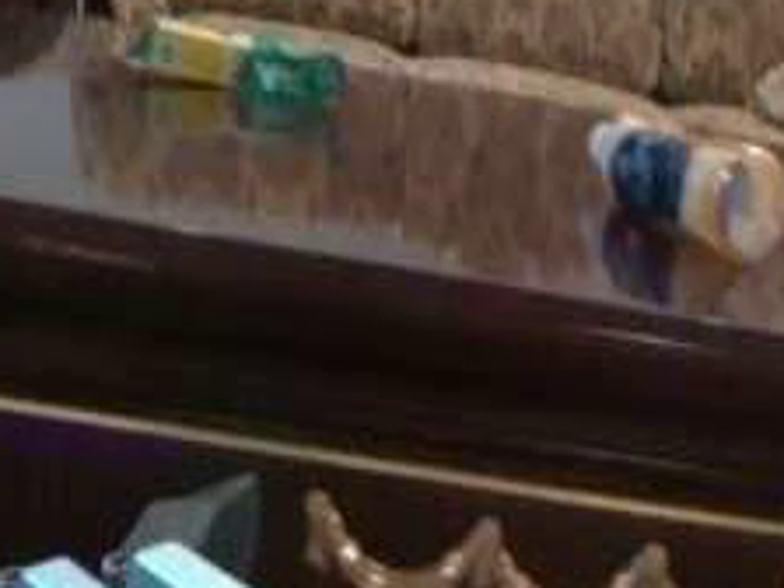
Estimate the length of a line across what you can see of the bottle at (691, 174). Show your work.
Actual span ≈ 6.7 cm
Edges: (669, 225), (706, 141)
Apparent span = √((706 - 669)² + (225 - 141)²) = 92 px
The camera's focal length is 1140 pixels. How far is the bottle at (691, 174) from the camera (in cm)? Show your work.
Depth = focal length × actual span / apparent span = 1140 × 6.7 / 92 = 83.0 cm
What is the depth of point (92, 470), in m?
0.737
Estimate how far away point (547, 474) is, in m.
0.743
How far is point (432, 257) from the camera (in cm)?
72.4
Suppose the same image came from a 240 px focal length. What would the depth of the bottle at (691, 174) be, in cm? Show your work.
Depth = focal length × actual span / apparent span = 240 × 6.7 / 92 = 17.5 cm
